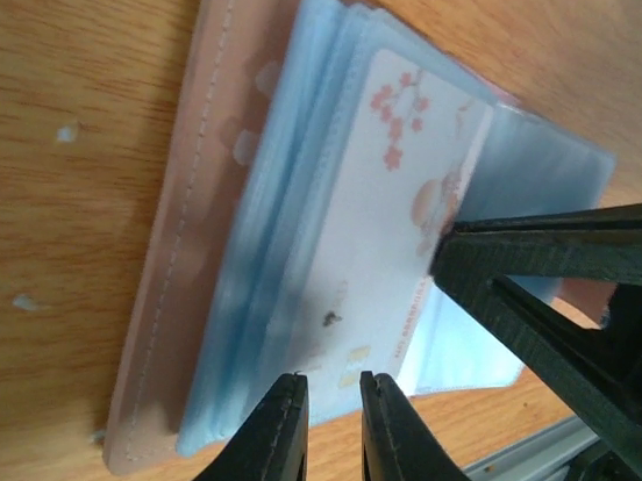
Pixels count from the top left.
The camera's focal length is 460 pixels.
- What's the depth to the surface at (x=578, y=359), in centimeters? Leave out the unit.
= 11.9
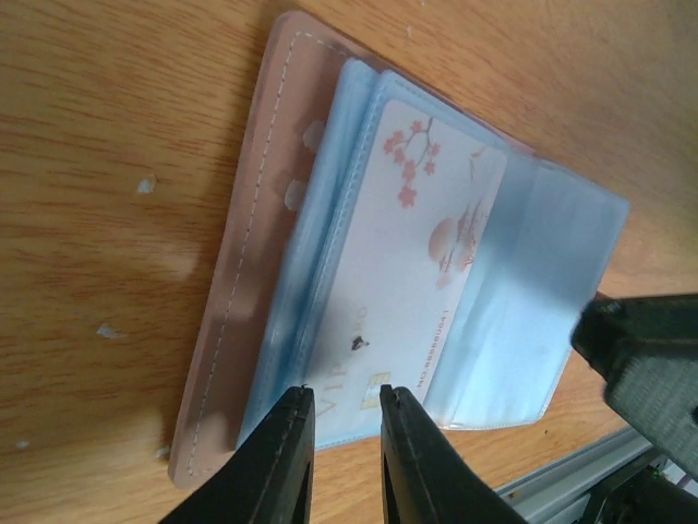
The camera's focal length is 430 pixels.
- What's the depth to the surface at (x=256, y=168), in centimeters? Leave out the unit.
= 8.4
